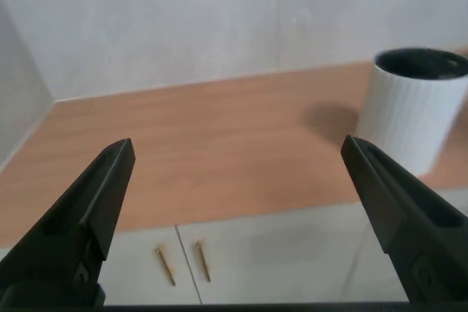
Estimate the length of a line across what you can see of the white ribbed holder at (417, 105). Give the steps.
Actual size ≈ 15.2 cm
Opposite edges: (369, 82), (453, 122)
Size in pixels = √((453 − 369)² + (122 − 82)²) = 93 px
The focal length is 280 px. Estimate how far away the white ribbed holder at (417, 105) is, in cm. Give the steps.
Depth = focal length × actual size ÷ size in pixels = 280 × 15.2 ÷ 93 = 45.8 cm
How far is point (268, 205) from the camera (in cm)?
51.5
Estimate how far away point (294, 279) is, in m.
0.745
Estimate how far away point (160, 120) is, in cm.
79.2
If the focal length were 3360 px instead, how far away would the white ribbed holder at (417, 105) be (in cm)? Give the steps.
Depth = focal length × actual size ÷ size in pixels = 3360 × 15.2 ÷ 93 = 549.2 cm
